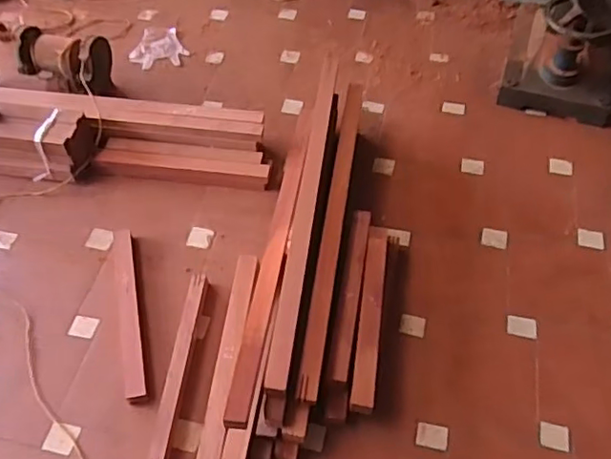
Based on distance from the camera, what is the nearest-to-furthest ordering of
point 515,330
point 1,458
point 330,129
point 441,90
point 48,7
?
1. point 1,458
2. point 515,330
3. point 330,129
4. point 441,90
5. point 48,7

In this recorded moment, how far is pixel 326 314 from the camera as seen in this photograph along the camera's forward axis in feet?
4.911

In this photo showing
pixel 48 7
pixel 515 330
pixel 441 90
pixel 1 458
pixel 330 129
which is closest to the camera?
pixel 1 458

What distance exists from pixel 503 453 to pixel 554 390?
0.812 feet

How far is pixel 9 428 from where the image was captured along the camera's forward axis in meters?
1.459

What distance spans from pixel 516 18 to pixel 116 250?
1.811 m

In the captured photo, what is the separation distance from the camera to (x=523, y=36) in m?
2.291

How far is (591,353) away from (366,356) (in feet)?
2.122

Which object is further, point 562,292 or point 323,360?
point 562,292

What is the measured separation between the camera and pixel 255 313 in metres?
1.474

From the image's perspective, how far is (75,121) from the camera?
1.930m

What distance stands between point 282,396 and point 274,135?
1058 millimetres

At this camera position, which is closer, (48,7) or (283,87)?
(283,87)

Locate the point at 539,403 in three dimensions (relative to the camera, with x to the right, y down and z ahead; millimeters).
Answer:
(622, 461, 1558)

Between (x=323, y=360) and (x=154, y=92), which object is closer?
(x=323, y=360)

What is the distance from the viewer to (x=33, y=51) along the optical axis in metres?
2.058

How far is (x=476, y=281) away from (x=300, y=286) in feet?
1.908

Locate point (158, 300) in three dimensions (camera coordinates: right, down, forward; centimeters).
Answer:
(-41.7, 20.1, 166.6)

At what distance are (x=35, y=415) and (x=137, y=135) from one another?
0.956 meters

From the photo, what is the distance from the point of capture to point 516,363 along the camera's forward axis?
1.618 m

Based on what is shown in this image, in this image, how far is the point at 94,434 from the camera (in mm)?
1440

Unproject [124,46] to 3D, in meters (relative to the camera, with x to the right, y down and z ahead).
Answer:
(-0.743, -0.753, 2.404)

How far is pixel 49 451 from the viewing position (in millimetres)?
1422
